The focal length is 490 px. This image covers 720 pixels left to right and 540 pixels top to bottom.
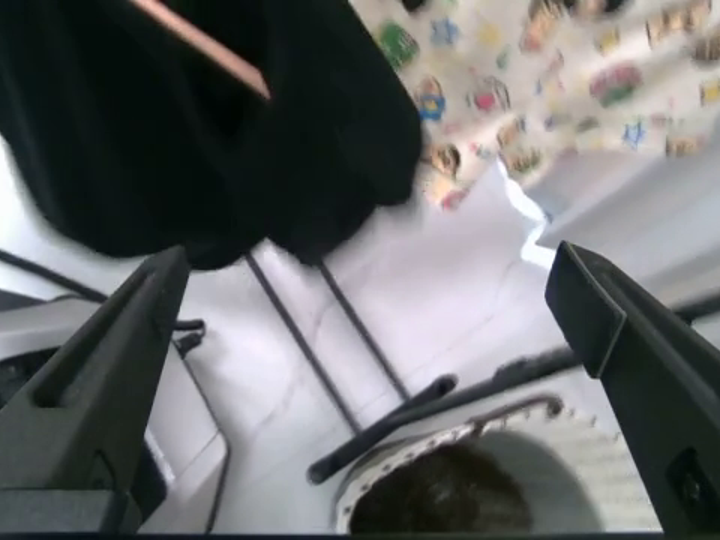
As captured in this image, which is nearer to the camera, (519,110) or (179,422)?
(519,110)

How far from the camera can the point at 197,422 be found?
2.443ft

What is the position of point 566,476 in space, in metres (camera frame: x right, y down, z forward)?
(0.342, 0.344, 0.817)

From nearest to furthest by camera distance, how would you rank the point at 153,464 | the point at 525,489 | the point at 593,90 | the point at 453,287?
the point at 593,90
the point at 153,464
the point at 525,489
the point at 453,287

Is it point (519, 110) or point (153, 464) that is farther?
point (153, 464)

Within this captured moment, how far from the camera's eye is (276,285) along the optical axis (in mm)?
1098

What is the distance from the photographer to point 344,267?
3.819ft

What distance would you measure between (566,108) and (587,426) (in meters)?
0.447

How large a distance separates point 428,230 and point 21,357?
919 mm

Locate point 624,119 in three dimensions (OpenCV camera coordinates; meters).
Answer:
(0.290, -0.166, 0.545)

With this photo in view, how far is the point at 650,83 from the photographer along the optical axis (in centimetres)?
50.1

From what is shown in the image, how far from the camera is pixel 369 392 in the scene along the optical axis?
107.2cm

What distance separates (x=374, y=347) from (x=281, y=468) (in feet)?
1.078

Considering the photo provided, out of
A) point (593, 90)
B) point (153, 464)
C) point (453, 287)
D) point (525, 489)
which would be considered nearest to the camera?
point (593, 90)

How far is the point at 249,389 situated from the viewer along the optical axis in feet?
3.286

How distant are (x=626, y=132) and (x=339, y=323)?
0.707m

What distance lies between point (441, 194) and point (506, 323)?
0.697 m

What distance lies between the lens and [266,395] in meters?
1.006

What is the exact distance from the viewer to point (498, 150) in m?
0.573

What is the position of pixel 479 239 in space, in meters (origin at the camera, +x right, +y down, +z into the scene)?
(0.309, -0.079, 1.288)

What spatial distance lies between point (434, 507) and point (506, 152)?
73.0 centimetres

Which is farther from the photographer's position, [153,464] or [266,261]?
[266,261]

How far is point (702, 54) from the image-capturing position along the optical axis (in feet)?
1.553
